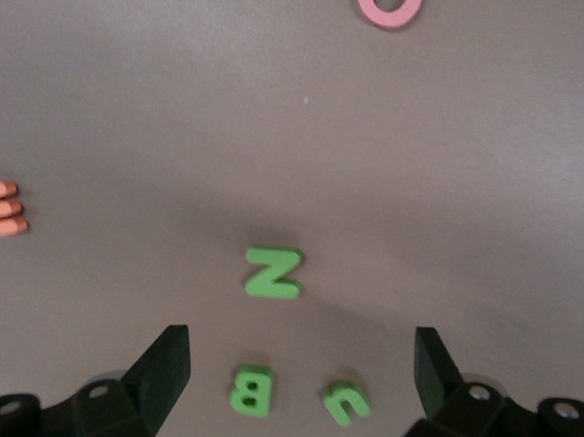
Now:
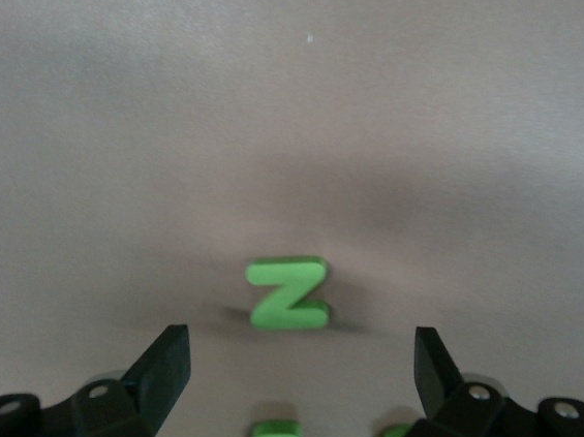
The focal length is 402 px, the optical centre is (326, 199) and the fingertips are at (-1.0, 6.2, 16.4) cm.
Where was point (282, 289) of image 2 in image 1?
[270, 268]
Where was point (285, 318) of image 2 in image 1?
[269, 289]
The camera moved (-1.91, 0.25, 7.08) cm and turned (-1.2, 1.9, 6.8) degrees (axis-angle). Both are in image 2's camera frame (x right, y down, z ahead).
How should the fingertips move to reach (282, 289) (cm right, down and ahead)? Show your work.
Match in image 1: (270, 268)
Lens distortion: small
With the camera's turn undone = (270, 268) rotated by (1.2, -1.9, -6.8) degrees = (265, 267)
Parallax in y = 267 - 289 = -22 px
Pixels from centre = 267 - 199 = 68 px
Depth = (focal length * move down - pixels from centre * move ahead) / parallax = (402 * 0.25 - 68 * 7.08) / (-22) = (100.5 - 481.44) / (-22) = -380.94 / (-22) = 17.3 cm
Right of the camera = (x - centre x) * depth / focal length = (282 - 326) * 17.3 / 402 = -1.9 cm
Down from the camera = (y - centre y) * depth / focal length = (289 - 199) * 17.3 / 402 = 3.9 cm
Offset = (right, down, depth) - fingertips = (-1.9, 3.9, 17.3) - (-1.0, 6.2, 16.4) = (-0.9, -2.3, 0.9) cm
Between the fingers? no
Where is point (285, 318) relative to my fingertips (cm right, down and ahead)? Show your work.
Match in image 1: (269, 289)
Lens distortion: small
With the camera's turn undone = (269, 289) rotated by (1.2, -1.9, -6.8) degrees = (266, 288)
Parallax in y = 288 - 318 = -30 px
Pixels from centre = 288 - 199 = 89 px
Depth = (focal length * move down - pixels from centre * move ahead) / parallax = (402 * 0.25 - 89 * 7.08) / (-30) = (100.5 - 630.12) / (-30) = -529.62 / (-30) = 17.7 cm
Right of the camera = (x - centre x) * depth / focal length = (285 - 326) * 17.7 / 402 = -1.8 cm
Down from the camera = (y - centre y) * depth / focal length = (318 - 199) * 17.7 / 402 = 5.2 cm
Offset = (right, down, depth) - fingertips = (-1.8, 5.2, 17.7) - (-1.0, 6.2, 16.4) = (-0.8, -1.0, 1.3) cm
Between the fingers? maybe
